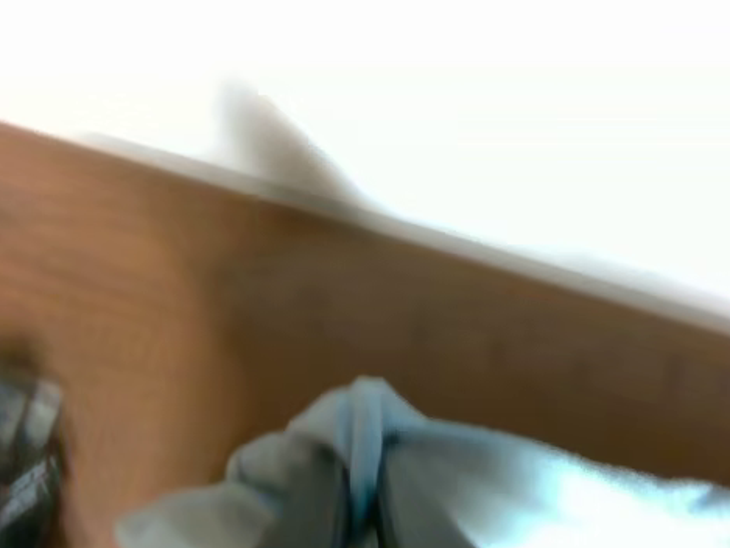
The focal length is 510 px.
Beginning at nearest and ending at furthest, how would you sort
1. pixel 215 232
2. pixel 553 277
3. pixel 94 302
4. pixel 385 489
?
pixel 385 489 < pixel 94 302 < pixel 215 232 < pixel 553 277

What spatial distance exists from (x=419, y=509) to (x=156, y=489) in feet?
1.254

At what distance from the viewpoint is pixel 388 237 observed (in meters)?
0.543

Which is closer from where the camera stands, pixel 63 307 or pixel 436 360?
pixel 63 307

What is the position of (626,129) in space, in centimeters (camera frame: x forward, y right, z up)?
(37.9, 19.6, 10.8)

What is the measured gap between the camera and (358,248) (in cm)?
52.6

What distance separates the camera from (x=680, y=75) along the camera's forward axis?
33.3cm

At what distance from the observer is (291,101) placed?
0.393 metres

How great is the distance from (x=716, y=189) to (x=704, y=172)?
0.029m

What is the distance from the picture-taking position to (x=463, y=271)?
0.561 metres

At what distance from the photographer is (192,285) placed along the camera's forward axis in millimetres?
451

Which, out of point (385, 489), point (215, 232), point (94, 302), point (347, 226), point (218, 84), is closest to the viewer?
point (385, 489)

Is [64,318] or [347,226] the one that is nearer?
[64,318]

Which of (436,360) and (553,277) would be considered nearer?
(436,360)

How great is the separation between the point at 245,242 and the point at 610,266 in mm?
387

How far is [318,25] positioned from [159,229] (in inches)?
9.36

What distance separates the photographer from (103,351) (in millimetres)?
405

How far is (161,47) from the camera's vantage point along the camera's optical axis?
0.362m

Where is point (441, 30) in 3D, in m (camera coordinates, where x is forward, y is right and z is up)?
(0.322, 0.049, 0.155)

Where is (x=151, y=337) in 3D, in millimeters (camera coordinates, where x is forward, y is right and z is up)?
(422, -179, -53)

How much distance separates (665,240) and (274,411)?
40.6 cm

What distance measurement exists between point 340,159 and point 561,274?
296 millimetres

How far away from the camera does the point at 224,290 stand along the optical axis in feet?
1.509
